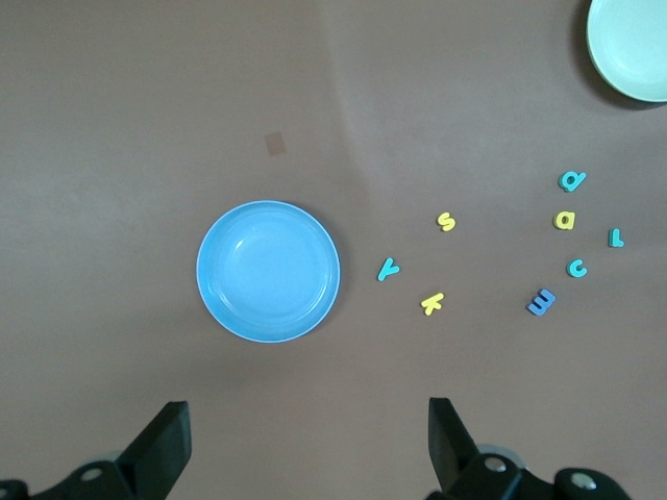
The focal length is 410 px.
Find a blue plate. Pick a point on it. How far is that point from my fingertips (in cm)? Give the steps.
Where the fingertips would meet: at (311, 407), depth ≈ 16.4 cm
Blue plate: at (268, 271), depth ≈ 57.4 cm
Ahead = object depth - fingertip depth = 57.4 - 16.4 = 41.0 cm
Right of the fingertips ≈ -8.7 cm
Down from the fingertips ≈ -3.8 cm
Total distance = sqrt(ahead^2 + right^2 + down^2) = sqrt(41.0^2 + (-8.7)^2 + (-3.8)^2) = 42.1 cm
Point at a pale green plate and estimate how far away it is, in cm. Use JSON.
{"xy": [630, 47], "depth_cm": 53.4}
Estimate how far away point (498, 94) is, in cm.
55.1
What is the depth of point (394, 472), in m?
0.61
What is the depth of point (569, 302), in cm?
58.2
